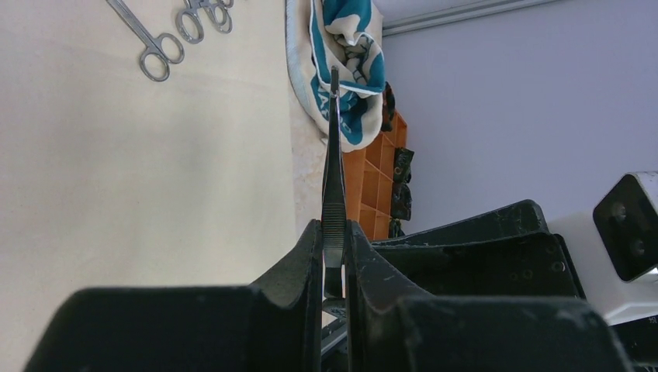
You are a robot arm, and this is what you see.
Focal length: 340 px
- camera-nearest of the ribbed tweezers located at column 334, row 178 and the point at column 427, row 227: The ribbed tweezers located at column 334, row 178.
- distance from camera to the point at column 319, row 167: 582 millimetres.
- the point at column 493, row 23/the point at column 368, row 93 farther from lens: The point at column 493, row 23.
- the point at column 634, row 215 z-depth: 151 millimetres.
